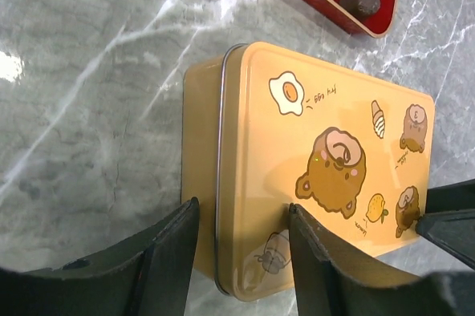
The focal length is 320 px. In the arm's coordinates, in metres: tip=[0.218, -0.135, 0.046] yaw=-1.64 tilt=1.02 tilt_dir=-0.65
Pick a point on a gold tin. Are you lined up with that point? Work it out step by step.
Gold tin: pixel (286, 127)
Spot straight below the gripper: (243, 208)
Gap right in the image ≈ 0.013 m
Gap up in the image ≈ 0.039 m
Image right, in the arm's axes = (cos(yaw), sin(yaw)) = (cos(-1.64), sin(-1.64)) = (-0.069, -0.998)
Image up, in the arm's axes = (-sin(yaw), cos(yaw)) = (0.998, -0.069)
Move = gap right × image right + gap up × image up = 0.013 × (-0.069, -0.998) + 0.039 × (0.998, -0.069) = (0.038, -0.016) m
Target = tip + move = (0.218, -0.135) + (0.038, -0.016) = (0.256, -0.151) m
Length of the move = √(0.038² + (-0.016)²) = 0.041 m
Lined up (within 0.02 m)? 0.041 ≥ 0.02, so no
